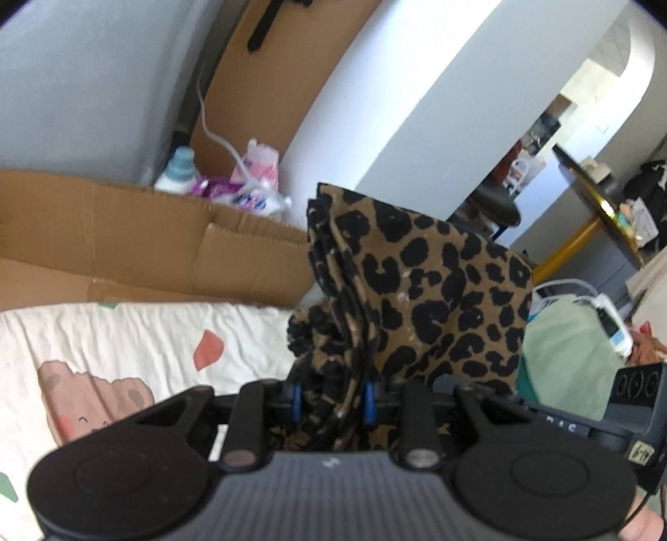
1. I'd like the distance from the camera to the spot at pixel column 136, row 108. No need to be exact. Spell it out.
Forty centimetres.
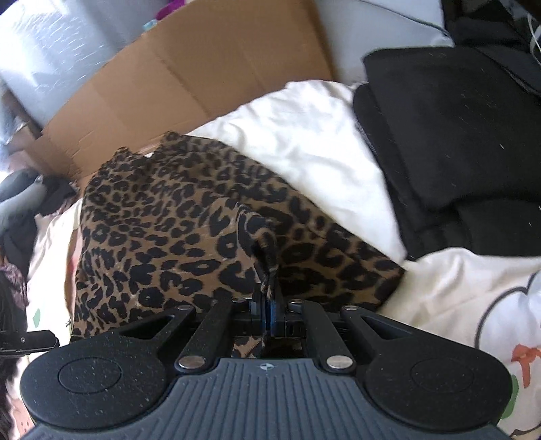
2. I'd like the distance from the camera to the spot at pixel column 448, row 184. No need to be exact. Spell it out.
Fifteen centimetres.
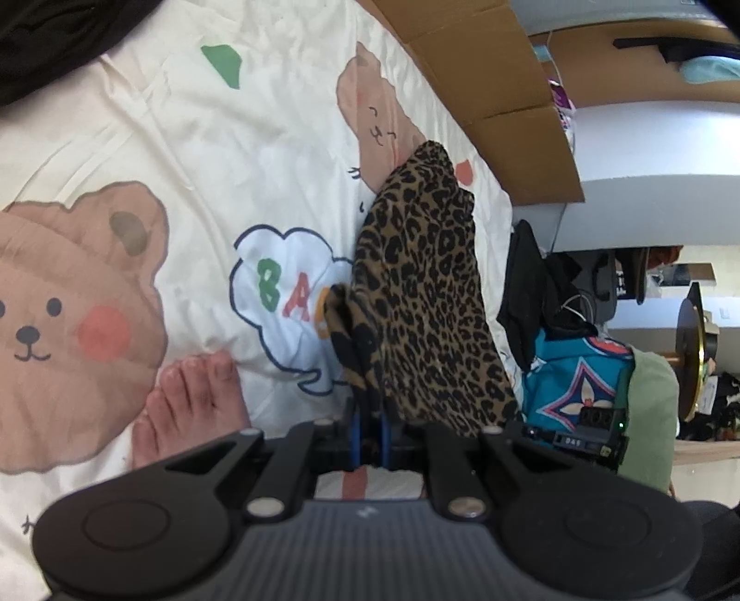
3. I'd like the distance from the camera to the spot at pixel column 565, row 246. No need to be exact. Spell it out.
Seventy-four centimetres.
